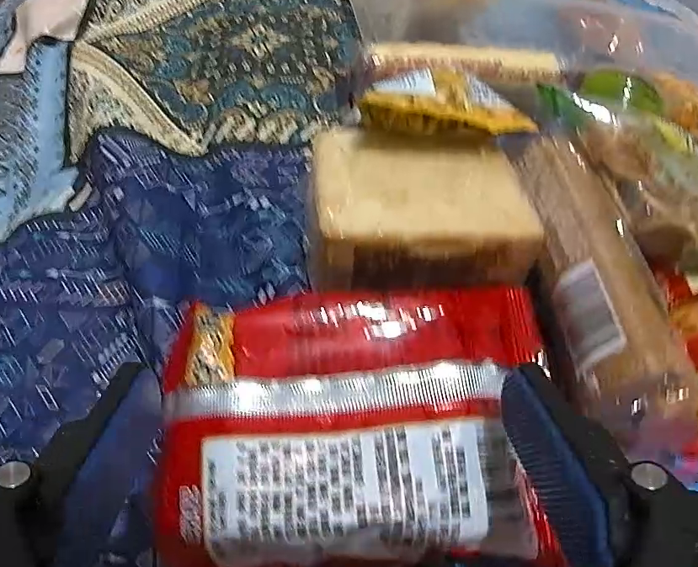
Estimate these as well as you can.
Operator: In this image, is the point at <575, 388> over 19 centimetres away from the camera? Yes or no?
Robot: no
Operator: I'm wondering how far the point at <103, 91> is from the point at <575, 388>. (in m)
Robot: The distance is about 0.239 metres.
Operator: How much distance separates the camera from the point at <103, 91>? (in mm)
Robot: 222 millimetres, roughly.
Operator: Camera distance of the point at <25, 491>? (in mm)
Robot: Around 64 millimetres.
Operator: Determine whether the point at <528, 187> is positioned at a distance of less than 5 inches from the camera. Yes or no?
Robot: no
